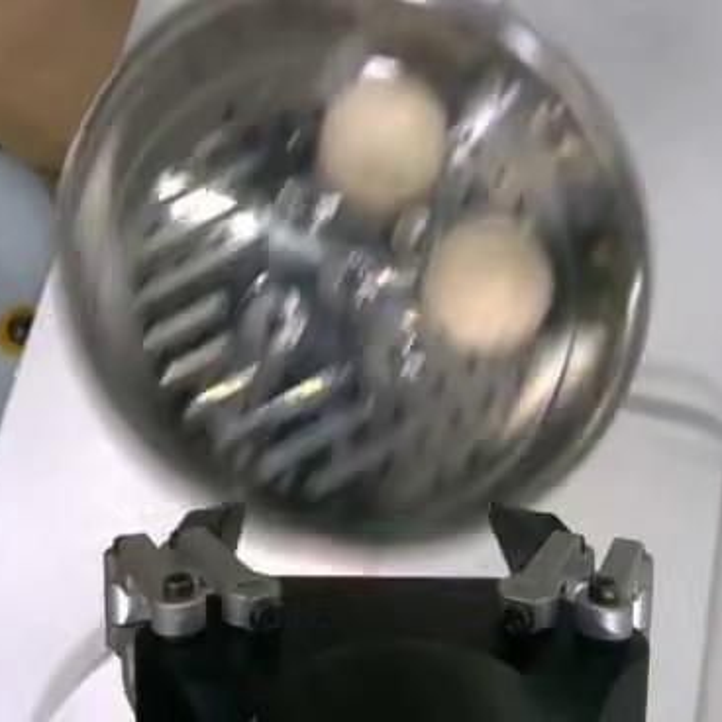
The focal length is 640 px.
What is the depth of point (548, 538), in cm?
18.4
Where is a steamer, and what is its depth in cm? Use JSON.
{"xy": [214, 373], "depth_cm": 36.0}
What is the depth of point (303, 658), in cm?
13.5
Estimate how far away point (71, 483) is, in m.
0.48
